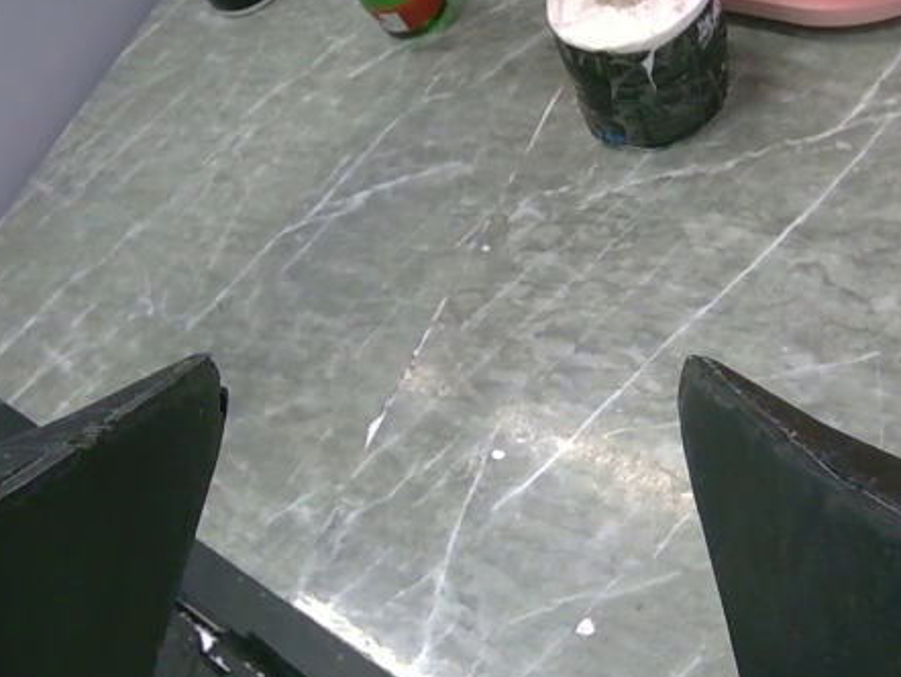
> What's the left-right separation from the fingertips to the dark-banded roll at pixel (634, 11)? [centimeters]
9.2 centimeters to the right.
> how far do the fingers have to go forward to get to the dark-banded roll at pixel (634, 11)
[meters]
0.323 meters.
